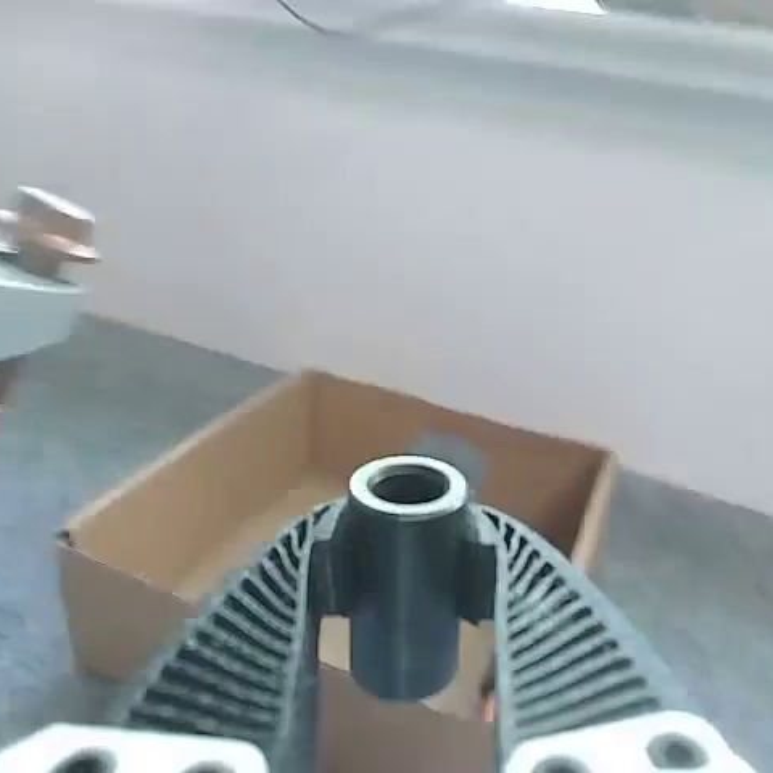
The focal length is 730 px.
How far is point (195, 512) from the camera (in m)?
0.335
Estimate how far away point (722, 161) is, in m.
0.409
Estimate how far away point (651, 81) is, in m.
0.399
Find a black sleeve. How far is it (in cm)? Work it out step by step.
Pixel: (405, 564)
Edge pixels: (409, 456), (409, 699)
Size in pixels = 699 - 456 = 243 px
True size ≈ 3.8 cm
Distance = focal length · true size / size in pixels = 730 · 3.8 / 243 = 11.4 cm
